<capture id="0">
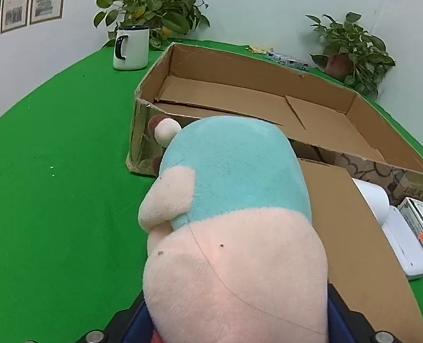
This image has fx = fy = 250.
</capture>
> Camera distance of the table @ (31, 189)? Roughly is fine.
0.21 metres.
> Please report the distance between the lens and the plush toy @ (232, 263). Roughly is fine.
0.08 metres.
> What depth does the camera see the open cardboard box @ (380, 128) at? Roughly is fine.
0.43 metres.
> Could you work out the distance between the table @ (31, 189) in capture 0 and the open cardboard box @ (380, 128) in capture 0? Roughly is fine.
0.58 metres.
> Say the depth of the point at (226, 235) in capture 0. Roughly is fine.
0.09 metres.
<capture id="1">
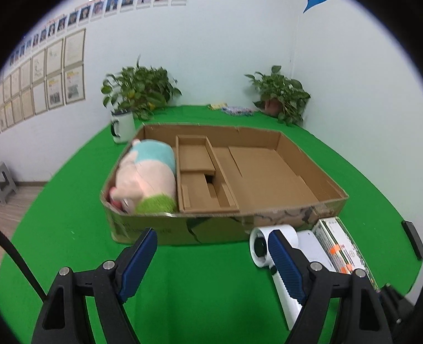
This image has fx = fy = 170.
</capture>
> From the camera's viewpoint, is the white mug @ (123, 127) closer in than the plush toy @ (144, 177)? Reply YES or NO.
NO.
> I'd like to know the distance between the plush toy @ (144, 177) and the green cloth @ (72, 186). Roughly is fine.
0.29 metres.
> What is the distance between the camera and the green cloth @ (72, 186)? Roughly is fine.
0.34 metres.
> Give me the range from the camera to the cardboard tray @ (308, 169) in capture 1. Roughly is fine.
0.40 metres.
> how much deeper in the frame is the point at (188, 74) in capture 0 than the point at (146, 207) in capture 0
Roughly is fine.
0.40 metres.
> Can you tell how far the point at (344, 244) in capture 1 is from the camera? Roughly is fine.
0.21 metres.
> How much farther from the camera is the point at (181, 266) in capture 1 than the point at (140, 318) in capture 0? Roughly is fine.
0.13 metres.
